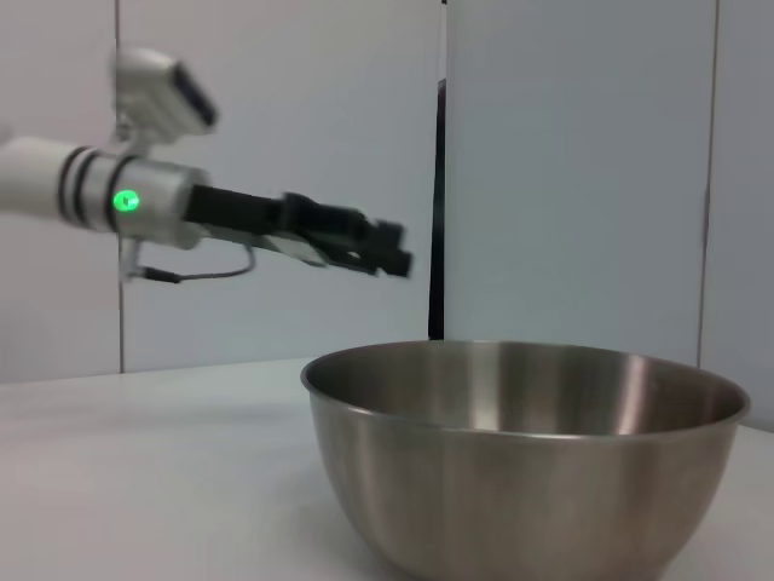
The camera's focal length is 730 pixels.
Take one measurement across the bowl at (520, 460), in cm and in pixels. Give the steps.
Physical size ≈ 17.2 cm
Edge pixels: (323, 461), (726, 461)
Apparent size = 726 - 323 = 403 px
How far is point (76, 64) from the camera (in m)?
0.74
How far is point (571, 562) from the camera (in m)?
0.28
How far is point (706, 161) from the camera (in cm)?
65.7
